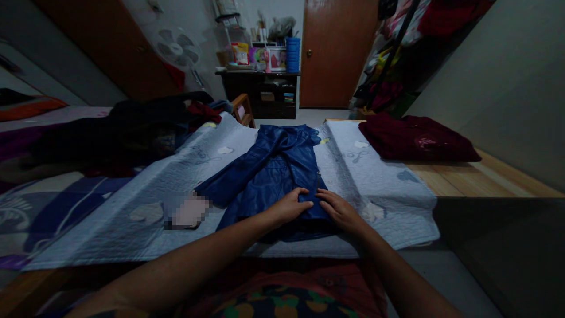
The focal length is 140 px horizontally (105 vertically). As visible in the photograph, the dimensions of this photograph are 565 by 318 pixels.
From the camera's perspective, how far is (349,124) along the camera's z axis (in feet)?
2.281

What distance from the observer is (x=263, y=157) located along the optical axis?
46.1 centimetres

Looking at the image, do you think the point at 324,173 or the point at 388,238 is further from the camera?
the point at 324,173

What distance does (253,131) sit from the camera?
0.752 metres

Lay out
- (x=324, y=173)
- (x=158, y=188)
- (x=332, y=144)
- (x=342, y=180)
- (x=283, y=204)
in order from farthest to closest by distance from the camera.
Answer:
(x=332, y=144) > (x=324, y=173) > (x=342, y=180) > (x=158, y=188) > (x=283, y=204)

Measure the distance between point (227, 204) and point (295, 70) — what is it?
1.798 m

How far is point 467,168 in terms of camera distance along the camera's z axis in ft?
1.426

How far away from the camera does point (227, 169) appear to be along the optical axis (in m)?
0.476

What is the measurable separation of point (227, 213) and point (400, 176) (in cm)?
53.4

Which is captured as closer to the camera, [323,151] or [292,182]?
[292,182]

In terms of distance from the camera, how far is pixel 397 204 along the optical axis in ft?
1.208

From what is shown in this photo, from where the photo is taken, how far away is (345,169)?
46.2 centimetres

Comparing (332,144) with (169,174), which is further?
(332,144)

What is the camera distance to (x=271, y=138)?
49.8 centimetres

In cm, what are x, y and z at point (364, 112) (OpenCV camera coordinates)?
(66.7, -49.9, 104.7)

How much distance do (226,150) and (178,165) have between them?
225 mm

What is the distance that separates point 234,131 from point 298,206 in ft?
2.046

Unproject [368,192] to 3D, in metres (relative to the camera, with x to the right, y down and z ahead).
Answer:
(0.242, 0.126, 0.369)

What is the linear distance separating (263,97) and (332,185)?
1.813 meters

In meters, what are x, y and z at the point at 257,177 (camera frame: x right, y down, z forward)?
(-0.078, 0.079, 0.458)

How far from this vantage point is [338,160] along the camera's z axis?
0.514m

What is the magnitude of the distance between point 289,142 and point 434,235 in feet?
1.872

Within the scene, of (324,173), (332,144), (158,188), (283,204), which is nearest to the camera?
(283,204)
